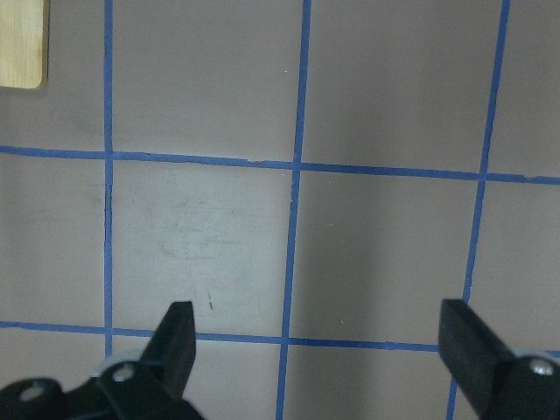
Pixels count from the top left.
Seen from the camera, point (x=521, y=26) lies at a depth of 0.512 meters.
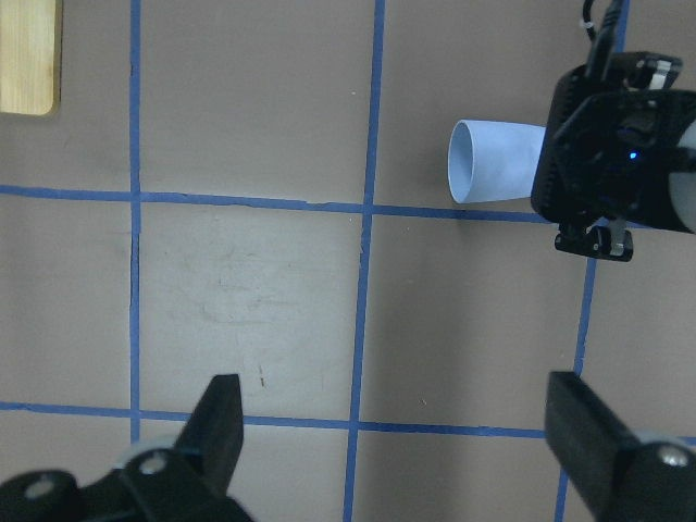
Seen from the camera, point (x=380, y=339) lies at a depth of 0.540 meters.
